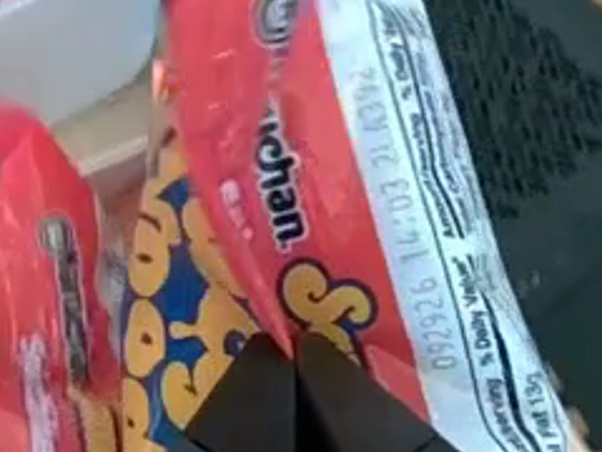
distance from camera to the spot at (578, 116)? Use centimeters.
The estimated depth of the spot at (578, 116) from the camera is 64.7 cm.

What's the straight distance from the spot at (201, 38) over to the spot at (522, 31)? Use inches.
distance from the spot at (201, 38) to the spot at (522, 31) is roughly 23.8 in

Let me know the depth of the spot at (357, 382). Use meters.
The camera is separated from the spot at (357, 382) by 0.089 m.

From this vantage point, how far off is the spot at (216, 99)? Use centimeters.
In camera coordinates, the spot at (216, 99) has a depth of 11.1 cm.

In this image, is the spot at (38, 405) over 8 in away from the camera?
nope

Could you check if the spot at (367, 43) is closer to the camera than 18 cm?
yep

